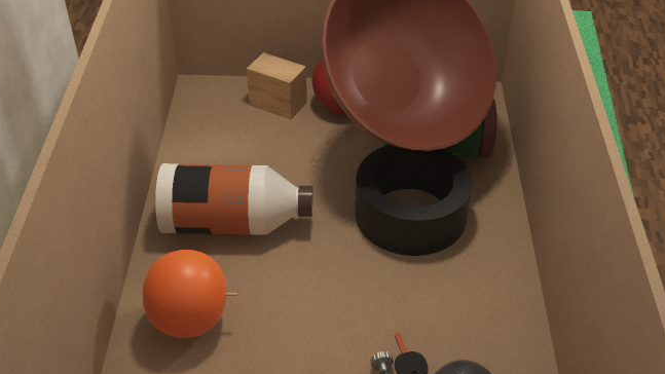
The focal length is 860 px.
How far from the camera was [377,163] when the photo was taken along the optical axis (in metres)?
0.844

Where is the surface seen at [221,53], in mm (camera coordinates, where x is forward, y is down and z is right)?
(1011, -155, -129)

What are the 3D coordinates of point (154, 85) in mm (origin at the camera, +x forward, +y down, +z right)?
(906, -105, -185)

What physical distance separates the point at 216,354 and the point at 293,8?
16.45 inches

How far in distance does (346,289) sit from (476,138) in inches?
8.47

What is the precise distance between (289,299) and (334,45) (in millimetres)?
249

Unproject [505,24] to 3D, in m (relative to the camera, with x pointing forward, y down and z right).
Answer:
(0.972, -0.184, 0.196)

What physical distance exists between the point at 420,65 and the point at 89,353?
1.419 feet

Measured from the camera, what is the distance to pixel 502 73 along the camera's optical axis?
1.018m

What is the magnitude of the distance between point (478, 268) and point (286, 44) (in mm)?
363

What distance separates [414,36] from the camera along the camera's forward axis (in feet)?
2.908

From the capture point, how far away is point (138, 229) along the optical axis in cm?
84.3

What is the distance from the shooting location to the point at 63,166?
61.8 centimetres

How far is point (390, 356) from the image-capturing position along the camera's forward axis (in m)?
0.714

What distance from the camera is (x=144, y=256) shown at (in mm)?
818

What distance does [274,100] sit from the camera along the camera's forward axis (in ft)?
3.162

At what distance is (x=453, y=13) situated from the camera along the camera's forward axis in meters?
0.870
